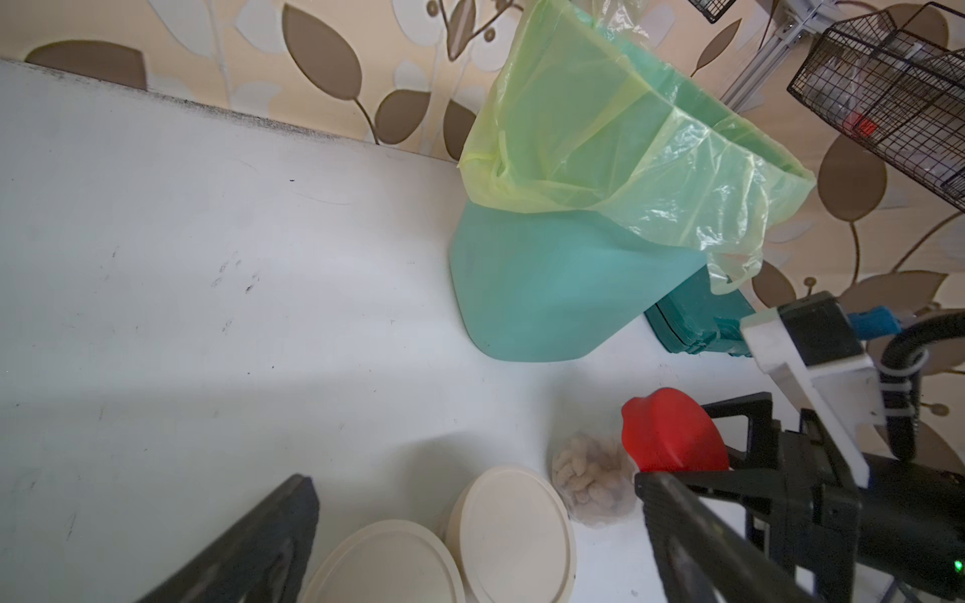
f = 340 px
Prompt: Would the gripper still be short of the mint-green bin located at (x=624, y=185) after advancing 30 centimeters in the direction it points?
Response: No

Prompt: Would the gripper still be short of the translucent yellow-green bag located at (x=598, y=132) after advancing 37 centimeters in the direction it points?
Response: No

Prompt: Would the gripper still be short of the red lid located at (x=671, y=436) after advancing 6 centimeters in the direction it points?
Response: Yes

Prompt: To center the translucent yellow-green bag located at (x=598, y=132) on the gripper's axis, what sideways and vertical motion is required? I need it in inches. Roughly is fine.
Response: Right: 3 inches, up: 3 inches

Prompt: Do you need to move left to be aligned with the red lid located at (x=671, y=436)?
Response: No

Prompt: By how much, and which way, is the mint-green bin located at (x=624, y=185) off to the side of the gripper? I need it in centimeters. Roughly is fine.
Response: Right: 8 centimeters

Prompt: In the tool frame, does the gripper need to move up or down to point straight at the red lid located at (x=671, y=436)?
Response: Down

